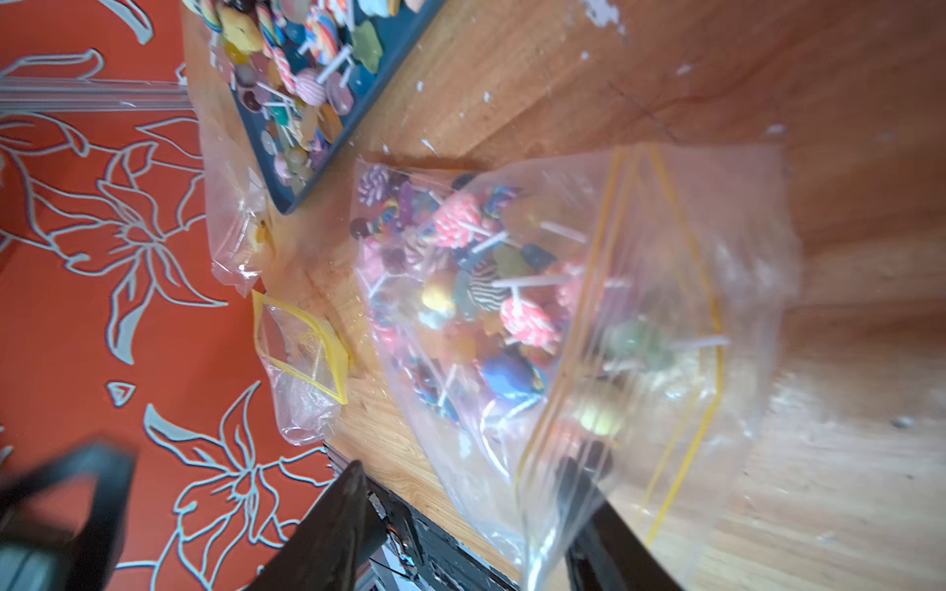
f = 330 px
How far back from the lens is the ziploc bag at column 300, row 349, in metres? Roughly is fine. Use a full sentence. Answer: In this image, the depth of the ziploc bag at column 300, row 349 is roughly 0.38 metres.
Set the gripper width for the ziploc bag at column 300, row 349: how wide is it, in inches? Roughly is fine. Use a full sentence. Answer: The breadth of the ziploc bag at column 300, row 349 is about 4 inches.
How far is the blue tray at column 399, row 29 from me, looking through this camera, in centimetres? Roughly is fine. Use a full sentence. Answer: From the viewpoint of this photo, the blue tray at column 399, row 29 is 16 centimetres away.
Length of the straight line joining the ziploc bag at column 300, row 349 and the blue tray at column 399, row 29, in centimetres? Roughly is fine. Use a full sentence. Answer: The ziploc bag at column 300, row 349 and the blue tray at column 399, row 29 sit about 32 centimetres from each other.
